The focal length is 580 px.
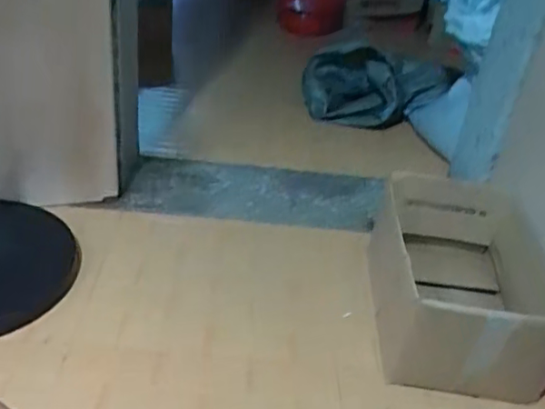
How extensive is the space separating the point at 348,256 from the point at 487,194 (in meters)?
0.328

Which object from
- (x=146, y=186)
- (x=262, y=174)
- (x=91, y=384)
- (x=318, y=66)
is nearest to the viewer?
(x=91, y=384)

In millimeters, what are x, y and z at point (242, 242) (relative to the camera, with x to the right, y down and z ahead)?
(-70, 90, 1383)

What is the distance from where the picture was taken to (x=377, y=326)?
3.759ft

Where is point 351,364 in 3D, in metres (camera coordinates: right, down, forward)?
(0.153, 0.312, 1.126)

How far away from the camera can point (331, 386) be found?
1117mm

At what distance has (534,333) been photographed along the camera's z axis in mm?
984

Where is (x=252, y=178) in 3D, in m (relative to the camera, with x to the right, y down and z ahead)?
(-0.053, -0.067, 1.509)

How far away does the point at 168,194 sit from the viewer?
1.452 m

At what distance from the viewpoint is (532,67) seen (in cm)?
119.1

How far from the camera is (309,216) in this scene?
1.598 meters

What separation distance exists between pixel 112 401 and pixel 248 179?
68.3 centimetres

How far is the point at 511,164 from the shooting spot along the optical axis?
129.8cm

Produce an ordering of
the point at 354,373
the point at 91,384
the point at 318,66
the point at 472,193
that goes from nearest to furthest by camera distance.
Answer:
the point at 91,384, the point at 354,373, the point at 472,193, the point at 318,66

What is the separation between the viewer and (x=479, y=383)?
1052 millimetres

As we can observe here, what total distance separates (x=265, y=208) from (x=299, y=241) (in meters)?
0.230

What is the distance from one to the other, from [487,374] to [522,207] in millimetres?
410

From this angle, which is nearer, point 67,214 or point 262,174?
point 67,214

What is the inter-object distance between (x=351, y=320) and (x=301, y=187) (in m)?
0.488

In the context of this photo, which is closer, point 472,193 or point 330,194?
point 472,193

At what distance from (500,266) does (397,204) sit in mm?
324

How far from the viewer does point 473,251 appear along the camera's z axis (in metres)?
1.314

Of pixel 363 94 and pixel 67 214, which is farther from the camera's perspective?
pixel 363 94
